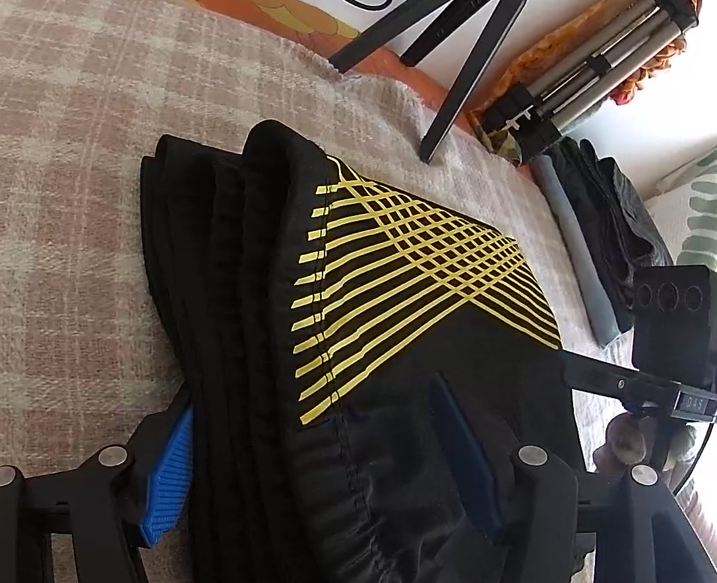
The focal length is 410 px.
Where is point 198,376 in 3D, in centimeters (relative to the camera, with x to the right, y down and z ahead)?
(-4.4, 2.4, 10.5)

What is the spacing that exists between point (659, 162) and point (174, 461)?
0.914 meters

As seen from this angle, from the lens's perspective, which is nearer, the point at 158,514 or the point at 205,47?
the point at 158,514

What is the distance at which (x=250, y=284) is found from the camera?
11.6 centimetres

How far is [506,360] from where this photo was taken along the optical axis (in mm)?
216

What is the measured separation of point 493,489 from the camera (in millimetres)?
71

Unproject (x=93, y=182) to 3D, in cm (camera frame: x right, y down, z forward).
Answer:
(-8.9, -3.6, 11.3)

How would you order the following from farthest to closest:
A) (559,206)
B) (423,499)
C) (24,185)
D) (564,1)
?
1. (559,206)
2. (564,1)
3. (423,499)
4. (24,185)

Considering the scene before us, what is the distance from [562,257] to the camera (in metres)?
0.433

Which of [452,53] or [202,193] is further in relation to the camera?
[452,53]

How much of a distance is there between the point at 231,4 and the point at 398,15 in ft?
0.368

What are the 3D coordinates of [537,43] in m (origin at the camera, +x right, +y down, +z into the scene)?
(0.194, -0.254, 0.337)

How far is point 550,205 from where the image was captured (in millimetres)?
480

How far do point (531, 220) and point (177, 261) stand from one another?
14.71 inches

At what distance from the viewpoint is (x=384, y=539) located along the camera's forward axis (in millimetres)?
123

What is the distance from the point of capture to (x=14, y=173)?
9.4 centimetres

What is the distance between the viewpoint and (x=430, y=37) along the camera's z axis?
11.96 inches

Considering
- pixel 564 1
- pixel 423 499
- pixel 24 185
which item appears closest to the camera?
pixel 24 185

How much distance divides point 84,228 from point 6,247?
2.8 centimetres

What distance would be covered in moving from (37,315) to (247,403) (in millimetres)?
67

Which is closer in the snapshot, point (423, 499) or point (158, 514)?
point (158, 514)

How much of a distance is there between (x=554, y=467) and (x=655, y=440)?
0.232m

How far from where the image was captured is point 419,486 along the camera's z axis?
14.2cm
